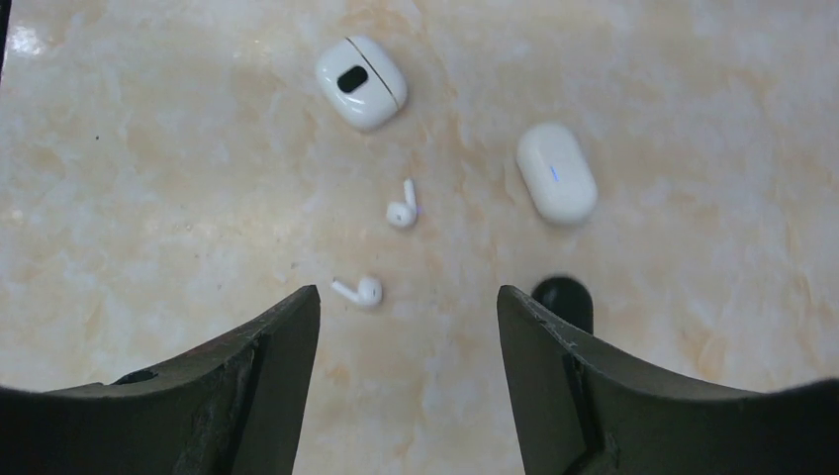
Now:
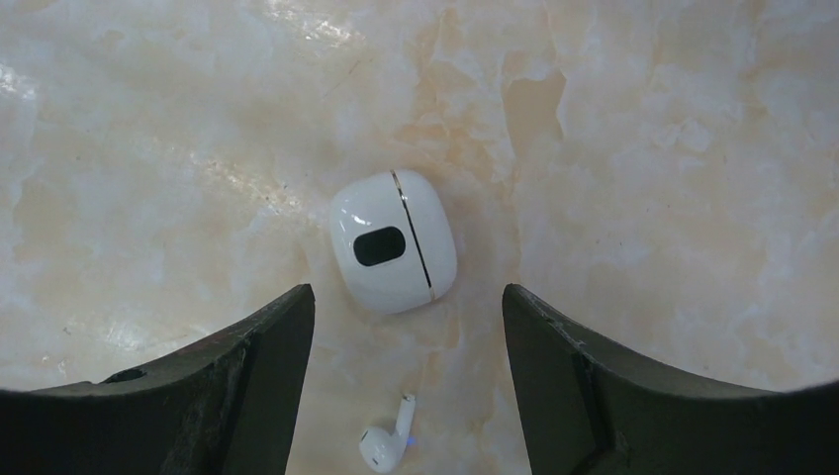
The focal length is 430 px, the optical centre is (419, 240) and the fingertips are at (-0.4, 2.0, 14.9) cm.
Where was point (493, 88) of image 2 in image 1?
out of view
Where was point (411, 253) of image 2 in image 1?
[373, 78]
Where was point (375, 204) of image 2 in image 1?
[342, 57]
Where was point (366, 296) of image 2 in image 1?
[354, 117]
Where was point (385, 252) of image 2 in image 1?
[357, 80]
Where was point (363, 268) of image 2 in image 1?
[346, 95]
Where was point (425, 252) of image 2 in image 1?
[382, 75]
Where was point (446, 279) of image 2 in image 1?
[401, 89]
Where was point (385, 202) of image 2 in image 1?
[348, 55]
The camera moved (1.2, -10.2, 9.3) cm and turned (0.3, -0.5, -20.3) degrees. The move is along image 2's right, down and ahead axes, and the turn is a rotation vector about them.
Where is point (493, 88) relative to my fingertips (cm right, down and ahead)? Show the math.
Same point in image 1: out of view, so can't triangulate
Estimated depth: about 18.7 cm
Right of the camera = (x - centre x) * depth / focal length = (493 - 419) * 18.7 / 430 = 3.2 cm
Down from the camera = (y - centre y) * depth / focal length = (88 - 240) * 18.7 / 430 = -6.6 cm
Offset = (right, down, depth) - fingertips = (3.2, -6.6, 18.7) - (-0.4, 2.0, 14.9) = (3.6, -8.6, 3.8) cm
Between the fingers? no
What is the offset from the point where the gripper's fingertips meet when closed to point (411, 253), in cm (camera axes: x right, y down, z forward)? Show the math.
Same point in image 1: (373, 78)
Lens distortion: small
Corrected for the turn = (373, 78) rotated by (-0.3, 0.5, 20.3) degrees = (435, 75)
Parallax in y = 75 - 253 = -178 px
Pixels from centre = 75 - 240 = -165 px
Depth = (focal length * move down - pixels from centre * move ahead) / parallax = (430 * (-10.2) - (-165) * 9.3) / (-178) = (-4386 - (-1534.5)) / (-178) = -2851.5 / (-178) = 16.0 cm
Right of the camera = (x - centre x) * depth / focal length = (411 - 419) * 16.0 / 430 = -0.3 cm
Down from the camera = (y - centre y) * depth / focal length = (253 - 240) * 16.0 / 430 = 0.5 cm
Offset = (right, down, depth) - fingertips = (-0.3, 0.5, 16.0) - (-0.4, 2.0, 14.9) = (0.1, -1.5, 1.1) cm
Between the fingers? no
